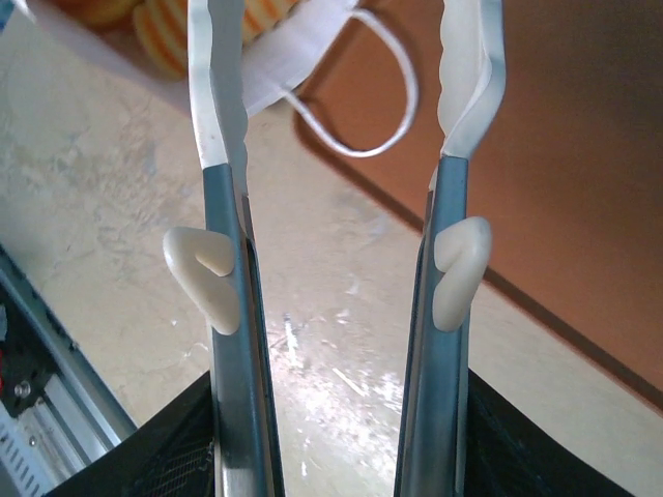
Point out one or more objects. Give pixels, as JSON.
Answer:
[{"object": "fake bread", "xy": [167, 31]}]

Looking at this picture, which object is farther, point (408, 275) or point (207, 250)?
point (408, 275)

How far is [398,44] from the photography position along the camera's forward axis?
0.28 m

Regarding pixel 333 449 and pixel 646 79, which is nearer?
pixel 646 79

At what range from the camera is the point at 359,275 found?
0.28 metres

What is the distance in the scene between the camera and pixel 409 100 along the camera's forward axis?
0.27 meters

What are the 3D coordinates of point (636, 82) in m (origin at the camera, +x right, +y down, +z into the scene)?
(0.169, -0.091, 0.223)

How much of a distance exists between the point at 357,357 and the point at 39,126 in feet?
1.40

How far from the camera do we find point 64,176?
16.23 inches

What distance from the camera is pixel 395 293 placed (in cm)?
26.6

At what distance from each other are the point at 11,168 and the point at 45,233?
10.4cm

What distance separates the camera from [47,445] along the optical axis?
1.239 feet

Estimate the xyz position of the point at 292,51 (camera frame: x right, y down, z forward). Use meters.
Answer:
(-0.031, -0.153, 0.317)

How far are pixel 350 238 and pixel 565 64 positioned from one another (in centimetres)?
16.8

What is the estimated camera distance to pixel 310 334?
0.29m

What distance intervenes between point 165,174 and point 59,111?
178mm

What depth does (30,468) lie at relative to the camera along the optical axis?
38.2cm

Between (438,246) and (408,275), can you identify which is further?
(408,275)
